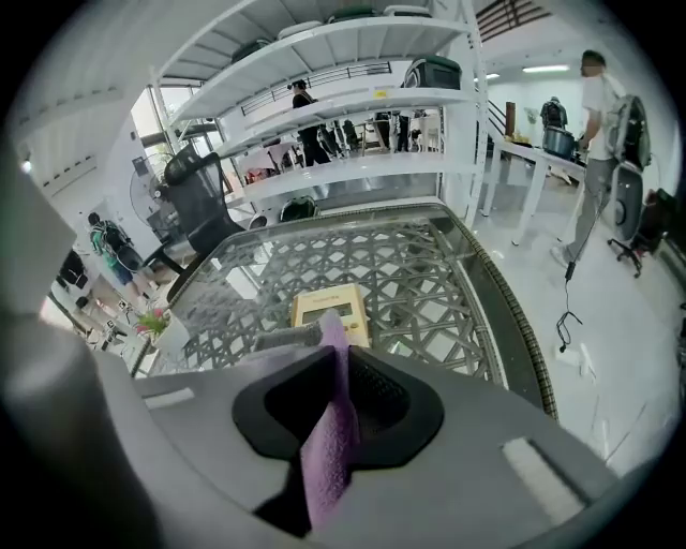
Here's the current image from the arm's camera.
the beige flat plastic calculator at (312, 307) ↔ the spot at (353, 406) distance: 108mm.
farther item, the spot at (441, 205) vs the beige flat plastic calculator at (312, 307): The spot at (441, 205).
viewer distance to the spot at (304, 314): 173mm.
